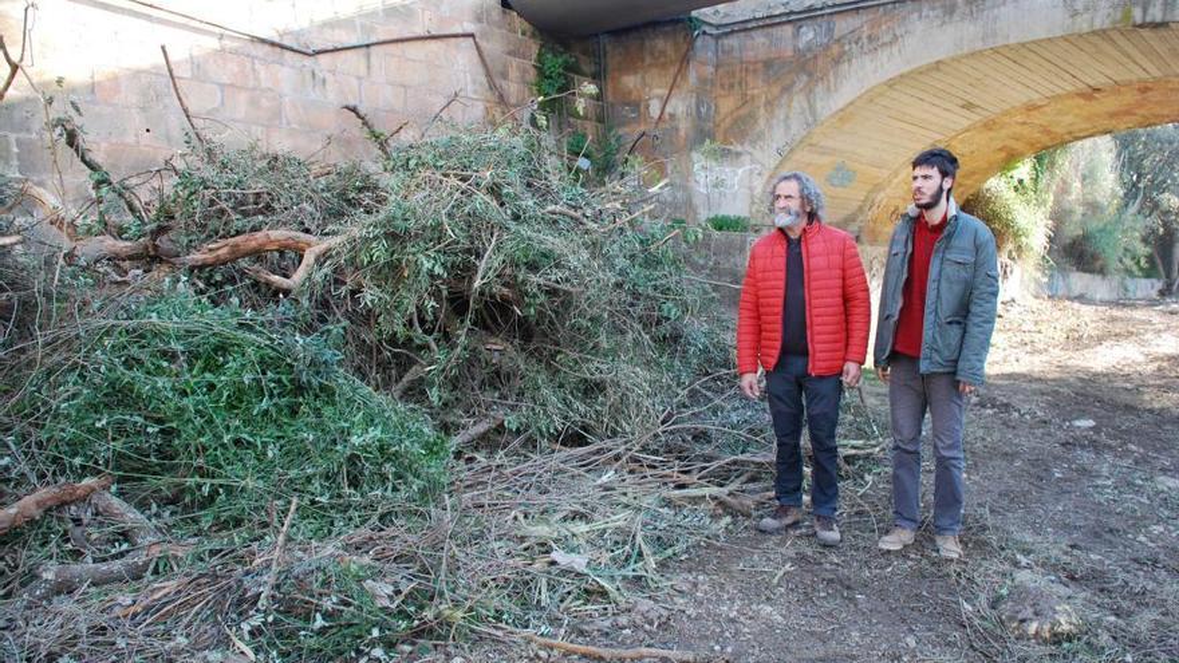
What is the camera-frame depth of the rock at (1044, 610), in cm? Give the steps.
Opposite edges: (1006, 594), (1080, 627)
Actual size across the view ≈ 29.5 cm
Apparent size = √((1080 - 1006)² + (627 - 594)²) = 81 px
Focal length ≈ 810 px
Depth = focal length × actual size / apparent size = 810 × 29.5 / 81 = 295.0 cm
